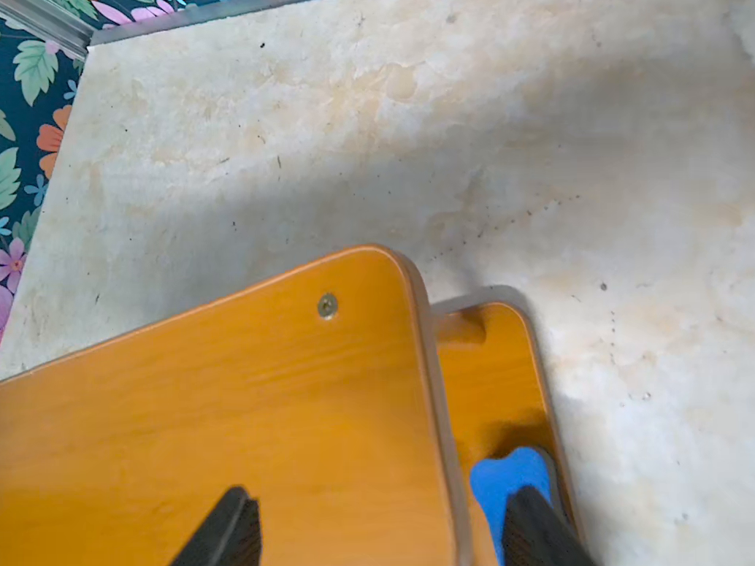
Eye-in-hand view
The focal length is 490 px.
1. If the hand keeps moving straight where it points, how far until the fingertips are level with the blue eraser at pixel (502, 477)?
9.3 centimeters
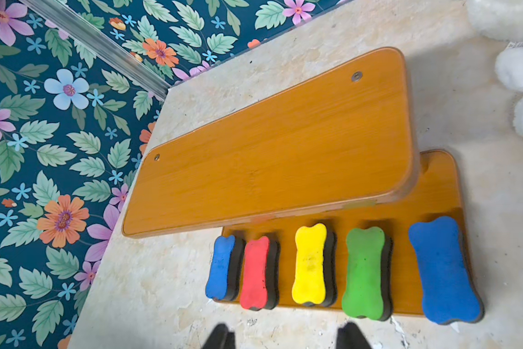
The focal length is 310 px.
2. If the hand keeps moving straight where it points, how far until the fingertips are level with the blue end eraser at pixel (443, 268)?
11.1 centimeters
